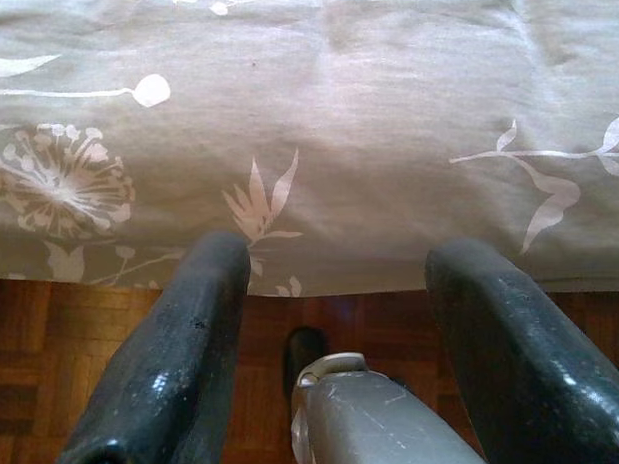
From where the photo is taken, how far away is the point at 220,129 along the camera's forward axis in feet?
0.75

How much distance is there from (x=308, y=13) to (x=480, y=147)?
12.8cm

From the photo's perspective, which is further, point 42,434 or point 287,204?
point 42,434

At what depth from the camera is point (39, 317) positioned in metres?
0.64

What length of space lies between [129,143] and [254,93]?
0.08m

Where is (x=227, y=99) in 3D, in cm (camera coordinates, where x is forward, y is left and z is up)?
(22.7, 4.7, 7.5)

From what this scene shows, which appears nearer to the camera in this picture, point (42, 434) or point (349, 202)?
point (349, 202)

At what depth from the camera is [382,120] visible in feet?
0.76

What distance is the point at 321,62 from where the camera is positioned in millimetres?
232

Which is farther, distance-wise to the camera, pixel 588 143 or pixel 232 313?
pixel 588 143

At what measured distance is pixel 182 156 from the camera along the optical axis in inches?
9.03

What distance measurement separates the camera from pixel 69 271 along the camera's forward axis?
31.2 cm

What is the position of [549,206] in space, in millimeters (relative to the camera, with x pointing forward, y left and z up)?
(245, -147, 16)

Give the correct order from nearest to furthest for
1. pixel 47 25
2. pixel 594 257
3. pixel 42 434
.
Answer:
pixel 47 25
pixel 594 257
pixel 42 434

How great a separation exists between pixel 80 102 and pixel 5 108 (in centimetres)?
4.2

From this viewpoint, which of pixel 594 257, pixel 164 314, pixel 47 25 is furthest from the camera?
pixel 594 257

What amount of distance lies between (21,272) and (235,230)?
191 mm

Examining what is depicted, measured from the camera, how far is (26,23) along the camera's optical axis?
22.8 centimetres

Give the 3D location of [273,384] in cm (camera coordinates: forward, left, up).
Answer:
(65.1, 5.9, -24.7)

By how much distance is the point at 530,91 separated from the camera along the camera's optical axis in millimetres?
238

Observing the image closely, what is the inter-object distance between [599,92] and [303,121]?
180 mm

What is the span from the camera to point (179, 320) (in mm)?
63

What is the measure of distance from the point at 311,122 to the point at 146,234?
126 millimetres
